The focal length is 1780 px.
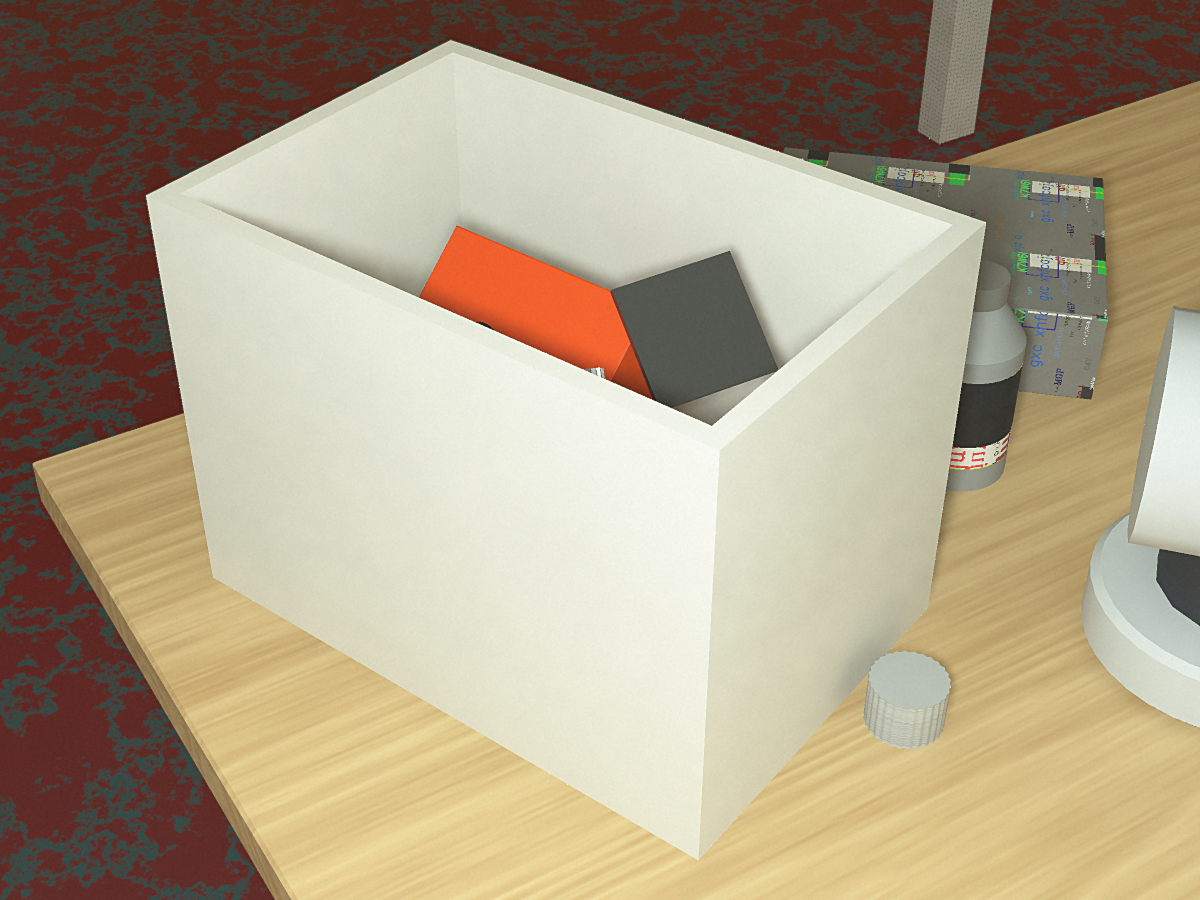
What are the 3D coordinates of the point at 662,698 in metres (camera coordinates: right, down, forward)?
(0.025, 0.100, 0.717)

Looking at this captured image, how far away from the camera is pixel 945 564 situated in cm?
91.1

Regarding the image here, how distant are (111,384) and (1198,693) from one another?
1976mm

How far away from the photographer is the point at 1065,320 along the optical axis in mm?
997

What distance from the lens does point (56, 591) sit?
2170 millimetres

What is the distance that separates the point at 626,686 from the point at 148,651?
0.265m

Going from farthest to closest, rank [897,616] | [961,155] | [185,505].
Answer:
[961,155]
[185,505]
[897,616]

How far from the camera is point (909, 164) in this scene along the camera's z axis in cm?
113.3

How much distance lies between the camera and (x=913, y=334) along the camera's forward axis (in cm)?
73.2

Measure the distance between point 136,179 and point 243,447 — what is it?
90.62 inches

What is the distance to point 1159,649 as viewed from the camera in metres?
0.812

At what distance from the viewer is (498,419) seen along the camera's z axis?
69.4cm

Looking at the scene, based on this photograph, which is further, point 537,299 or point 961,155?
point 961,155

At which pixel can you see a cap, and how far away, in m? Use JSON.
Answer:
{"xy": [906, 699], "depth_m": 0.798}

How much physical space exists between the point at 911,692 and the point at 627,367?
0.196 metres

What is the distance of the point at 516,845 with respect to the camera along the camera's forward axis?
76.5 cm

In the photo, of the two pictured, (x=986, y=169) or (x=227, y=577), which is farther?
(x=986, y=169)

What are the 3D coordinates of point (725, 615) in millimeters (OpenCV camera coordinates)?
(48, 64, 683)
